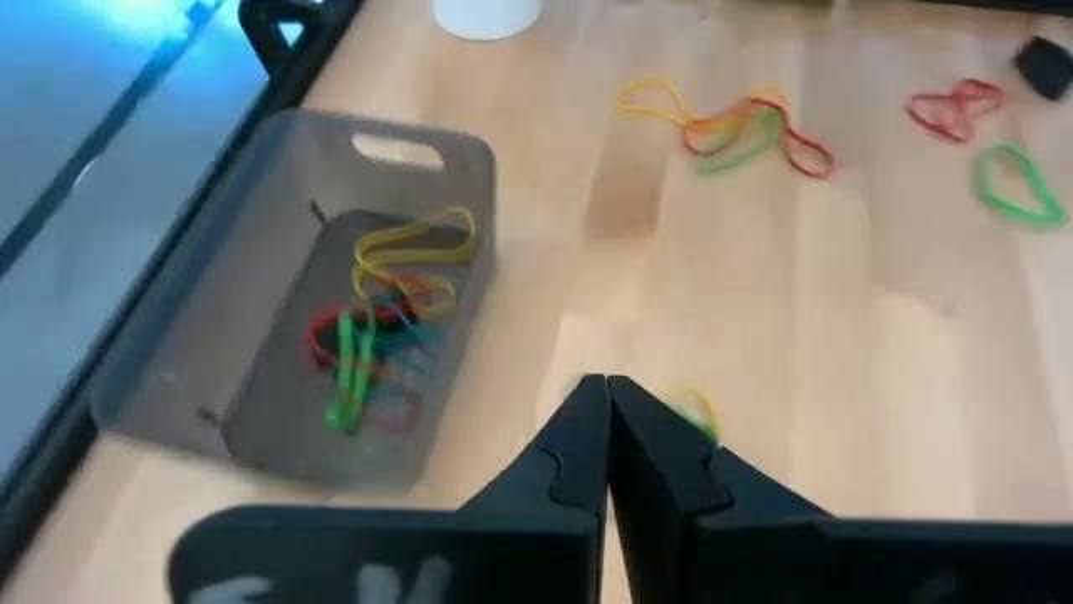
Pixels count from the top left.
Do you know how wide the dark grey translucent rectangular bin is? The real width of the dark grey translucent rectangular bin is roughly 156 millimetres.
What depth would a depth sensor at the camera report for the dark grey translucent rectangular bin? The camera's distance to the dark grey translucent rectangular bin comes out to 297 millimetres.
